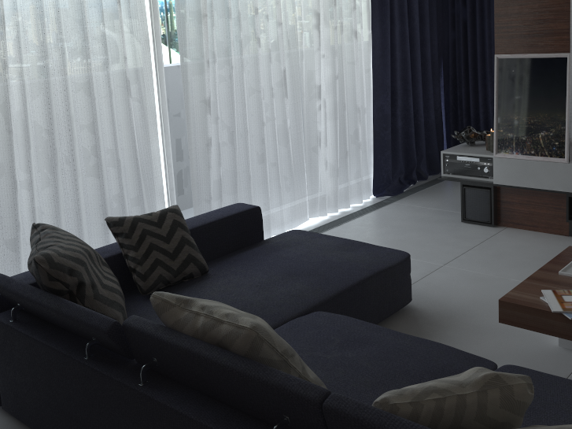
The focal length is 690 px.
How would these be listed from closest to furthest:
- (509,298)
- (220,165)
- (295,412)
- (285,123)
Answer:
(295,412) < (509,298) < (220,165) < (285,123)

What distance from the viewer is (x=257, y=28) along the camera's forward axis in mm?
4530

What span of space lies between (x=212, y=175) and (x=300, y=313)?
1.64 meters

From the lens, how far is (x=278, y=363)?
6.73 ft

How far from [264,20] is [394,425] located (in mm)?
3511

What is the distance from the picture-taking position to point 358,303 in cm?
332

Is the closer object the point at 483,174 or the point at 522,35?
the point at 522,35

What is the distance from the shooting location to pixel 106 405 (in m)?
2.33

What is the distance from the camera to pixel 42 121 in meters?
3.57

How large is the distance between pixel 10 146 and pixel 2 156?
72 millimetres

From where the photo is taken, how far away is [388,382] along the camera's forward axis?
2.38 m

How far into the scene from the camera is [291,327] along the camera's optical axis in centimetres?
287

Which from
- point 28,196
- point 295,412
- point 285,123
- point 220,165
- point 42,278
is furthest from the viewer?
point 285,123

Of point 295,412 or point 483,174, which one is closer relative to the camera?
point 295,412

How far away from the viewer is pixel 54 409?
259 centimetres

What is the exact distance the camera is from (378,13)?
5.62 metres

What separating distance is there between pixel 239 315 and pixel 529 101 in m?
3.23

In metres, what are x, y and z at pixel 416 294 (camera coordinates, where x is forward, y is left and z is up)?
(3.89, -0.71, -0.43)

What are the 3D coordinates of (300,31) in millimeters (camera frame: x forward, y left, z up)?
(4915, -109, 1320)

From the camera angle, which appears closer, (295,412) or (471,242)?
(295,412)

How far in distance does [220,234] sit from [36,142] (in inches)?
42.8

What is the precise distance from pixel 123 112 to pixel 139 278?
3.89 feet

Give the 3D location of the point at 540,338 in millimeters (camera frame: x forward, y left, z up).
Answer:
(3313, -1175, -567)
